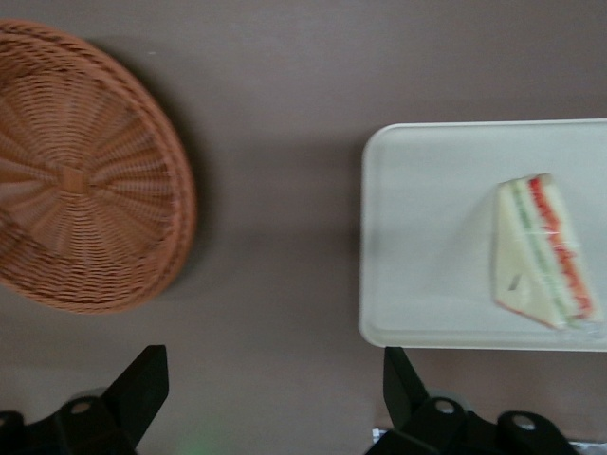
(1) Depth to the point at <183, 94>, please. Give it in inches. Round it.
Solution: Depth: 14 inches.
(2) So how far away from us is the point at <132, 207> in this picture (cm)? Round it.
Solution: 40 centimetres, roughly.
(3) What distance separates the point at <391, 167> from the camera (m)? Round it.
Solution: 0.38 metres from the camera.
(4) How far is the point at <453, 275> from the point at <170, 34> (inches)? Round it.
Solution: roughly 15 inches
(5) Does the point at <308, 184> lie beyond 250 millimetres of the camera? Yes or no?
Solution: Yes.
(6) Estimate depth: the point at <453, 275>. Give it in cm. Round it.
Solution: Somewhere near 42 centimetres.
